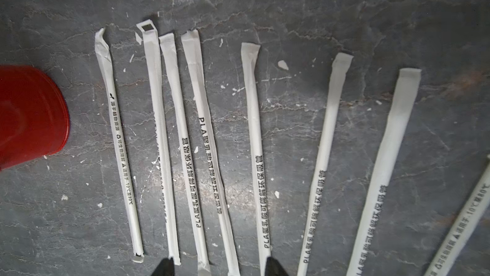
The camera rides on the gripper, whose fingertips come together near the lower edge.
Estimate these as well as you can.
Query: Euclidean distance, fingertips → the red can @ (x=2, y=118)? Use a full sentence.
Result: The straight-line distance between the gripper tips and the red can @ (x=2, y=118) is 0.210 metres.
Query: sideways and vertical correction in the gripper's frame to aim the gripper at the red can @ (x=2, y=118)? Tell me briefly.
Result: The gripper should go 0.182 metres left and 0.032 metres up.
